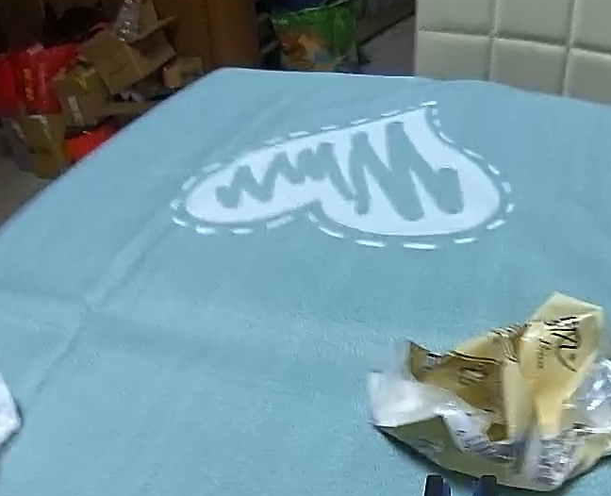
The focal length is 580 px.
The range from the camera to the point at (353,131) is 34.6 centimeters.
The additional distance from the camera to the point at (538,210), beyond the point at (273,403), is 6.7 centimeters.
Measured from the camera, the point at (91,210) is 32.0 centimeters away.
